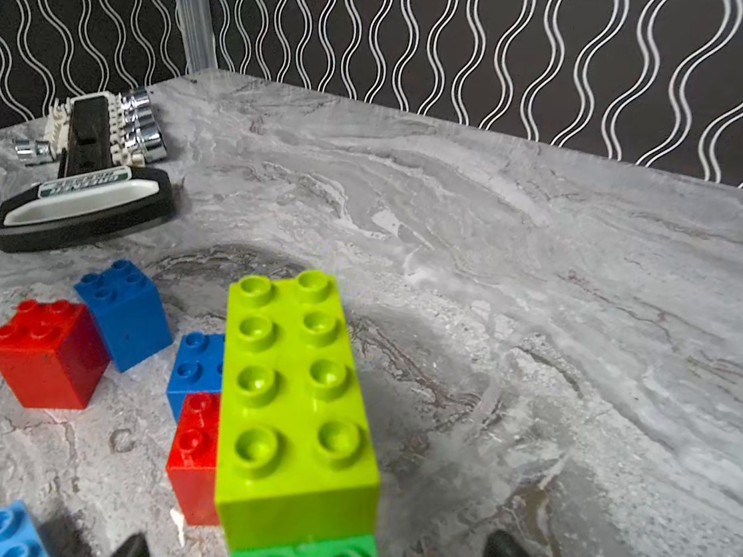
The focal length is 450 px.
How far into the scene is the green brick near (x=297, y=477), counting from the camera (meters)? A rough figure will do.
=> Somewhere near 0.09 meters.
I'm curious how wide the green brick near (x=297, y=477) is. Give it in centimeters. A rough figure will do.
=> Best guess: 3 centimeters.
